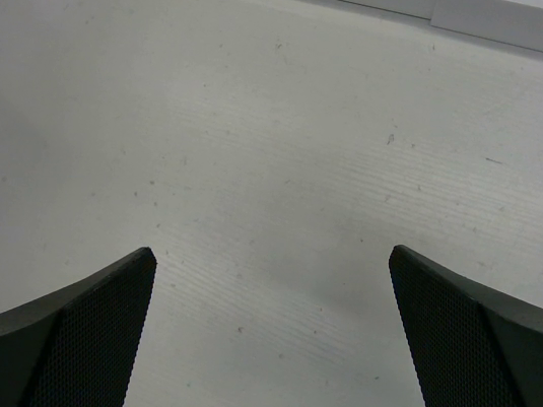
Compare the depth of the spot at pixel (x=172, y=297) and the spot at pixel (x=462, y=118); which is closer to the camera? the spot at pixel (x=462, y=118)
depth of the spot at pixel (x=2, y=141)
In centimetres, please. 33 centimetres
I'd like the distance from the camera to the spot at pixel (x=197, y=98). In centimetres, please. 29 centimetres
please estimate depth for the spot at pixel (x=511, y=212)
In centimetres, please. 24 centimetres
